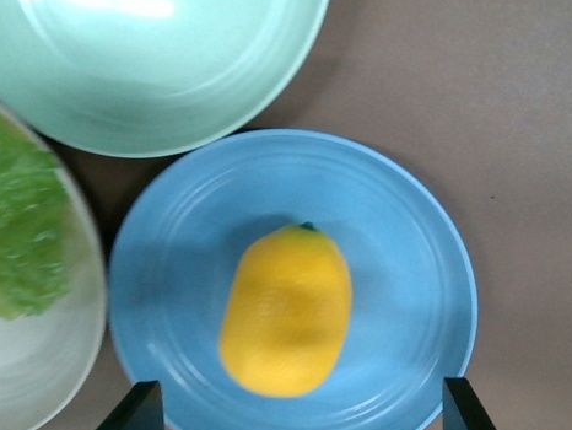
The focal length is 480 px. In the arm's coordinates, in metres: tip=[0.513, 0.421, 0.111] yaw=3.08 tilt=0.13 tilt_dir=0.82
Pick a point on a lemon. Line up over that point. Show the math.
Lemon: pixel (289, 311)
Spot straight below the gripper: (320, 317)
Gap right in the image ≈ -0.013 m
Gap up in the image ≈ 0.003 m
Image right, in the arm's axes = (cos(yaw), sin(yaw)) = (cos(3.08), sin(3.08)) = (-0.998, 0.062)
Image up, in the arm's axes = (-sin(yaw), cos(yaw)) = (-0.062, -0.998)
Move = gap right × image right + gap up × image up = -0.013 × (-0.998, 0.062) + 0.003 × (-0.062, -0.998) = (0.013, -0.004) m
Target = tip + move = (0.513, 0.421) + (0.013, -0.004) = (0.526, 0.417) m
Distance to move = √(0.013² + (-0.004)²) = 0.014 m
Lined up to begin with (within 0.02 m)? 0.014 < 0.02, so yes
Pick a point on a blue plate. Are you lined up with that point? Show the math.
Blue plate: pixel (424, 274)
Spot straight below the gripper: (320, 317)
Gap right in the image ≈ 0.052 m
Gap up in the image ≈ 0.006 m
Image right, in the arm's axes = (cos(yaw), sin(yaw)) = (cos(3.08), sin(3.08)) = (-0.998, 0.062)
Image up, in the arm's axes = (-sin(yaw), cos(yaw)) = (-0.062, -0.998)
Move = gap right × image right + gap up × image up = 0.052 × (-0.998, 0.062) + 0.006 × (-0.062, -0.998) = (-0.052, -0.003) m
Target = tip + move = (0.513, 0.421) + (-0.052, -0.003) = (0.461, 0.418) m
Distance to move = √((-0.052)² + (-0.003)²) = 0.052 m
Lined up (within 0.02 m)? 0.052 ≥ 0.02, so no
